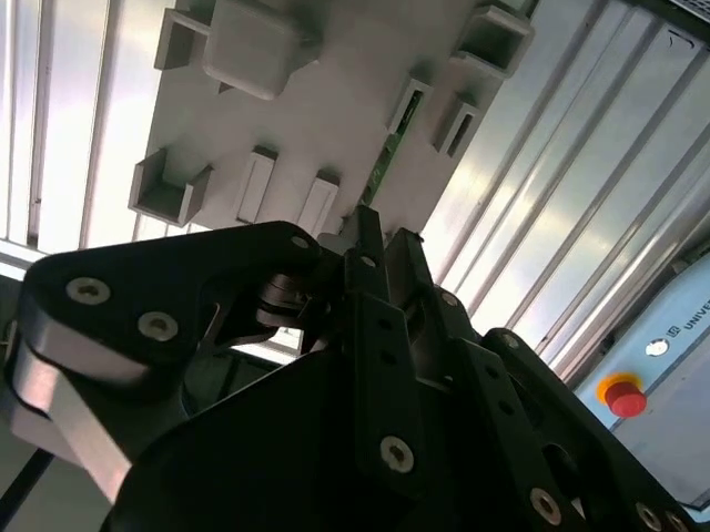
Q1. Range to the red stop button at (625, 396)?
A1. Approximately 35.2 cm.

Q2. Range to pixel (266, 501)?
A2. Approximately 5.9 cm.

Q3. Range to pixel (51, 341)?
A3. Approximately 6.8 cm.

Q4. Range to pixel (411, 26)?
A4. Approximately 26.9 cm.

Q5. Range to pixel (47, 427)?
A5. Approximately 8.0 cm.

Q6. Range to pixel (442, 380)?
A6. Approximately 10.0 cm.

